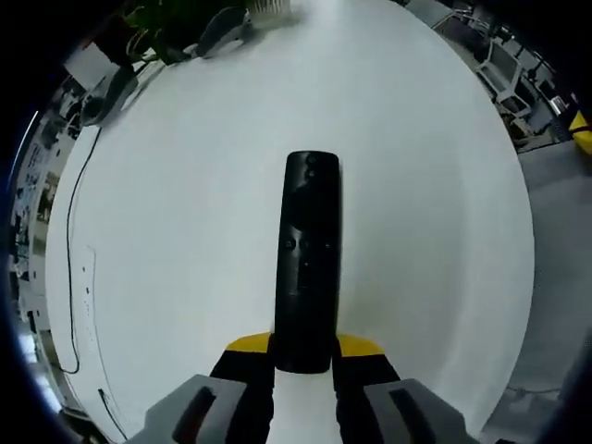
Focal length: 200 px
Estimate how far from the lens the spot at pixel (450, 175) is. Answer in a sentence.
It's roughly 13.9 centimeters from the lens.
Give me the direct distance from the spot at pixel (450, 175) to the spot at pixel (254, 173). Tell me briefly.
Estimated: 17.6 centimeters.
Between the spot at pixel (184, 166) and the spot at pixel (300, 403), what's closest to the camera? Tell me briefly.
Should be the spot at pixel (300, 403).
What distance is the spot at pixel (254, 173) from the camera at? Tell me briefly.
Roughly 14.6 centimeters.
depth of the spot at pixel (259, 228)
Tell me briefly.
About 13.8 centimeters from the camera.
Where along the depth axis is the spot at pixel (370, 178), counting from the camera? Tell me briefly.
14.0 centimeters.
